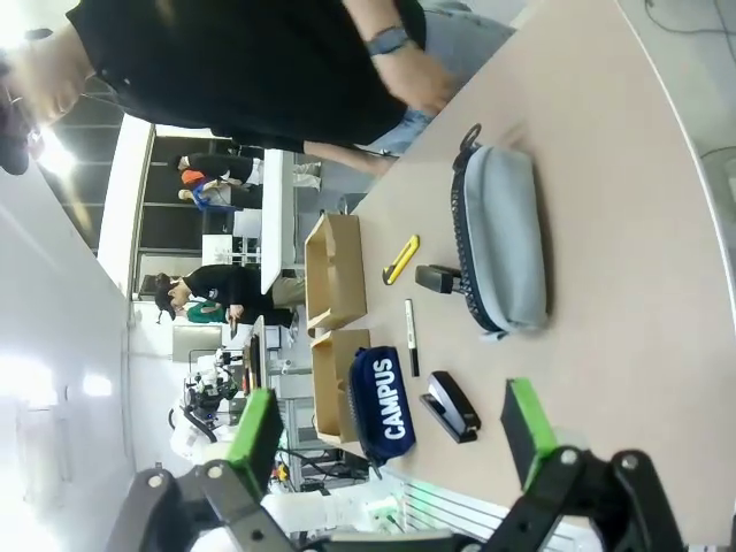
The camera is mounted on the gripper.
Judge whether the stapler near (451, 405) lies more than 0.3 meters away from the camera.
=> yes
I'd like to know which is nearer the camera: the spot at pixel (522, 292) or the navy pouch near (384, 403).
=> the spot at pixel (522, 292)
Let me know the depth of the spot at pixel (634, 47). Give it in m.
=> 0.303 meters
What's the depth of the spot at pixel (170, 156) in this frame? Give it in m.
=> 5.258 meters
